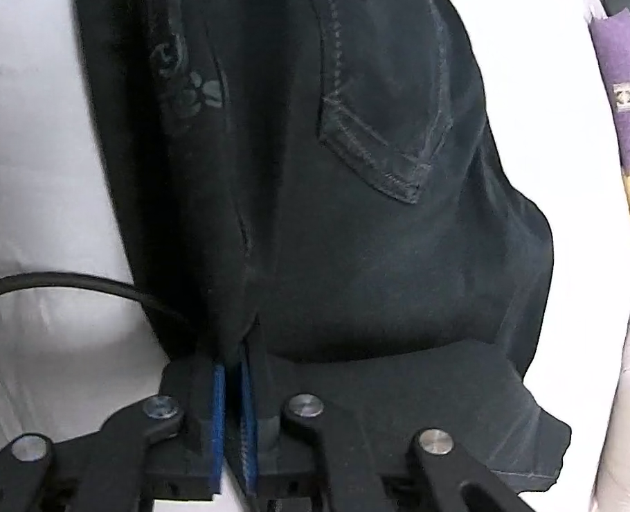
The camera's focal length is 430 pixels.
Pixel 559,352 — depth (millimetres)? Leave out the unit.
479

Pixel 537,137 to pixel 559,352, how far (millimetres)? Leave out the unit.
262

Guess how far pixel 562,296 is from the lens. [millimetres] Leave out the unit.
475

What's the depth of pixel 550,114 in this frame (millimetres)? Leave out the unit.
477

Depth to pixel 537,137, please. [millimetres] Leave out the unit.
428

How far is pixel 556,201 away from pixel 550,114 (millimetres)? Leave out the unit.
114

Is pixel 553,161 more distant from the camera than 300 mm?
Yes.

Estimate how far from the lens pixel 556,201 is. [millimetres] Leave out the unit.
462

